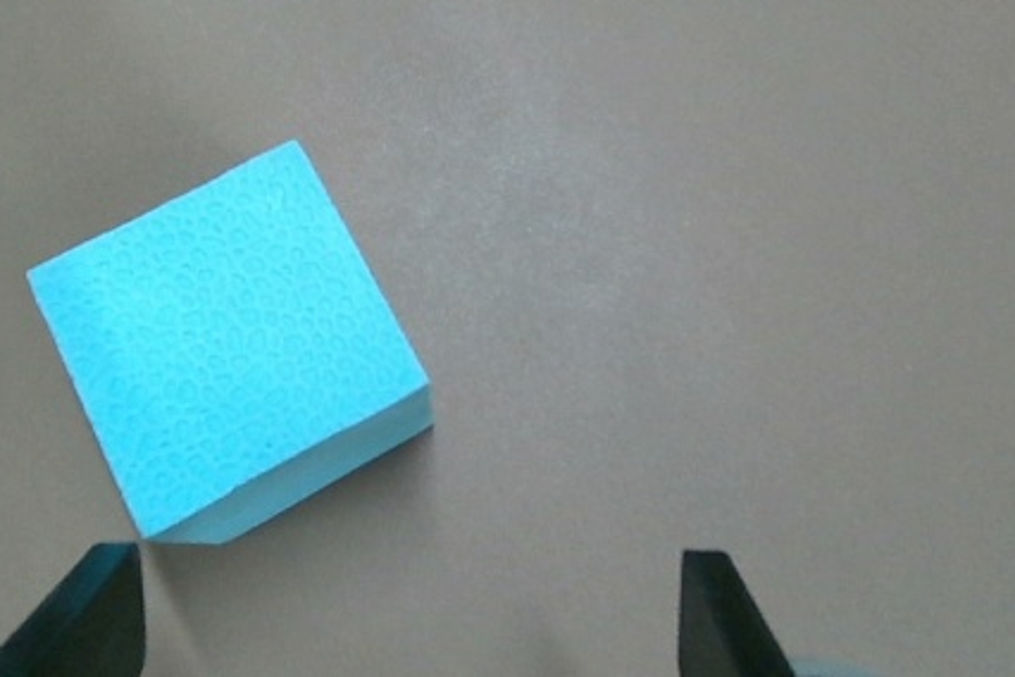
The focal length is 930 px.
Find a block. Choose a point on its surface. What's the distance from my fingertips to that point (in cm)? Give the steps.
Where the fingertips would meet: at (419, 570), depth ≈ 16.4 cm
Block: at (244, 368), depth ≈ 17.7 cm
Ahead = object depth - fingertip depth = 17.7 - 16.4 = 1.3 cm
Right of the fingertips ≈ -3.4 cm
Down from the fingertips ≈ -3.4 cm
Distance = sqrt(ahead^2 + right^2 + down^2) = sqrt(1.3^2 + (-3.4)^2 + (-3.4)^2) = 5.0 cm
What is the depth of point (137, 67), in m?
0.261
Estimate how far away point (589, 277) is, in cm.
24.9
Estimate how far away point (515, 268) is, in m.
0.249
